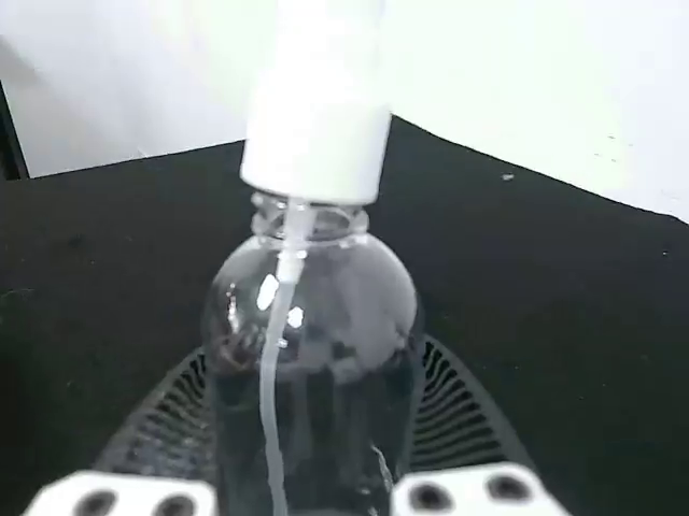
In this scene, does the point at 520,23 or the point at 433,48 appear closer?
the point at 520,23

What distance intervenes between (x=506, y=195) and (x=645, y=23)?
0.500ft

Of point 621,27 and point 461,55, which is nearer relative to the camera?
point 621,27

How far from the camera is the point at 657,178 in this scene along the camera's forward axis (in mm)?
340

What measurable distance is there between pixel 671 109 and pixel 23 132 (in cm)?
161.9

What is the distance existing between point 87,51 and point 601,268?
1422 millimetres

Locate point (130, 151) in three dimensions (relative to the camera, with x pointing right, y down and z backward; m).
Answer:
(-0.566, -0.276, -1.339)

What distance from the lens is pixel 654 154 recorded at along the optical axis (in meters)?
0.34

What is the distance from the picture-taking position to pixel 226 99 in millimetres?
816

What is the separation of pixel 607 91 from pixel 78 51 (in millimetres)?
1401

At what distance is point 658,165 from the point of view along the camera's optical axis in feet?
1.10

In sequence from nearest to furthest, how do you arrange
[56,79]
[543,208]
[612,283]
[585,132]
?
[612,283] → [543,208] → [585,132] → [56,79]

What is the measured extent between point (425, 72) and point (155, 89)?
2.538 feet

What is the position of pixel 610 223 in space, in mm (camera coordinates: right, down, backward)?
(155, -17, -280)

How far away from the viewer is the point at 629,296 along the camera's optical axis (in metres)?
0.23

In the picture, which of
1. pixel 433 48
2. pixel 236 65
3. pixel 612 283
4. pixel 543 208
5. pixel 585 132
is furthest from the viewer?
pixel 236 65

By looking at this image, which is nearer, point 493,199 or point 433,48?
point 493,199

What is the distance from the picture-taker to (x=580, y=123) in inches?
14.63

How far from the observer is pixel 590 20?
1.139ft

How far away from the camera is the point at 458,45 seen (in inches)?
17.45

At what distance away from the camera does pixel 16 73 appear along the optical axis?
4.430 feet

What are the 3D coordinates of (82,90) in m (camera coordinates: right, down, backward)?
(-0.730, -0.460, -1.400)

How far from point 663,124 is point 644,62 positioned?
44 mm
